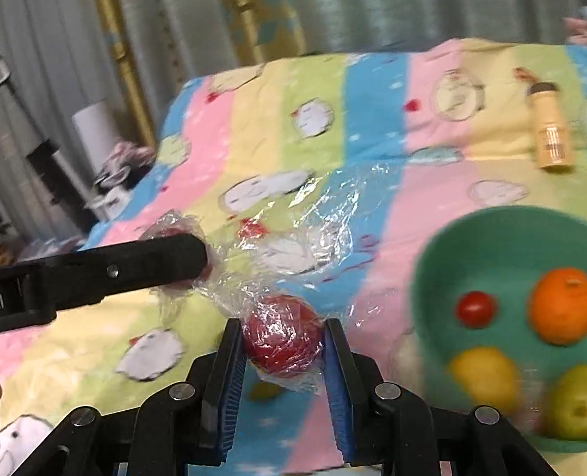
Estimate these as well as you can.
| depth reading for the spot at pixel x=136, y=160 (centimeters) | 86 |
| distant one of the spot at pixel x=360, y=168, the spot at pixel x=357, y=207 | spot at pixel x=360, y=168 |
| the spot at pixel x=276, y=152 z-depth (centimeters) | 67 |
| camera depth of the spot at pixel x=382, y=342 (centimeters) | 26 |
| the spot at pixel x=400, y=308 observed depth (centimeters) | 28 |
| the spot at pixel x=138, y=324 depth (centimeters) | 36 |
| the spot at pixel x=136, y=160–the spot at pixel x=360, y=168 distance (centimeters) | 64 |
